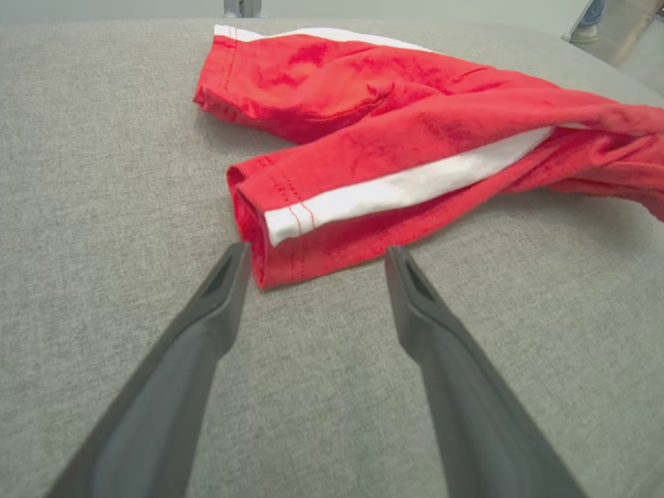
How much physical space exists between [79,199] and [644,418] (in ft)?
0.99

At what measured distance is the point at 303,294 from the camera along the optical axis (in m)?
0.15

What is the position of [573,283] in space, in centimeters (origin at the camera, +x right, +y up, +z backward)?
(13.5, -1.9, -19.7)

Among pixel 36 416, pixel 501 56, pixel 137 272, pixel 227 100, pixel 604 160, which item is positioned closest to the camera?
pixel 36 416

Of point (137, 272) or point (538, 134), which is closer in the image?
point (137, 272)

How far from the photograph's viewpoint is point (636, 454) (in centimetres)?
16.8

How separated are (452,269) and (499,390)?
119mm

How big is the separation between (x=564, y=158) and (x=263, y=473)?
209 millimetres

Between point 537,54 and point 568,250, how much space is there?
33.5 cm

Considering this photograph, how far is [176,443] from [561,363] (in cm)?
18.0

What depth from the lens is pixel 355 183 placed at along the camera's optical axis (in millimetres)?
138

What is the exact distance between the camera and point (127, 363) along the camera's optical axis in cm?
11.9

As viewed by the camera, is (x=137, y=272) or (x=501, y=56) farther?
(x=501, y=56)

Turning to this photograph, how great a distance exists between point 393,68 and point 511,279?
15.0cm

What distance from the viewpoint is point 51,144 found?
0.538 ft

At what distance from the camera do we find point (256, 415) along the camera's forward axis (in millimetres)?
123

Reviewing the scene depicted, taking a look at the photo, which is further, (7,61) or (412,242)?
(7,61)

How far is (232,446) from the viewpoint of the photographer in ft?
0.38

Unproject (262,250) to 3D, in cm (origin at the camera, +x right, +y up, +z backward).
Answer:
(-3.0, 0.0, -14.6)

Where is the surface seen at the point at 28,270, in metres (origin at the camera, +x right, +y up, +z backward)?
(-0.125, -0.009, -0.126)

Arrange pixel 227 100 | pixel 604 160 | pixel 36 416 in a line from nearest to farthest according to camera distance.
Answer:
1. pixel 36 416
2. pixel 227 100
3. pixel 604 160

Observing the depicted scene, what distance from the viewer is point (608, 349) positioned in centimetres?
18.5

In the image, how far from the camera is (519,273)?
0.19 meters
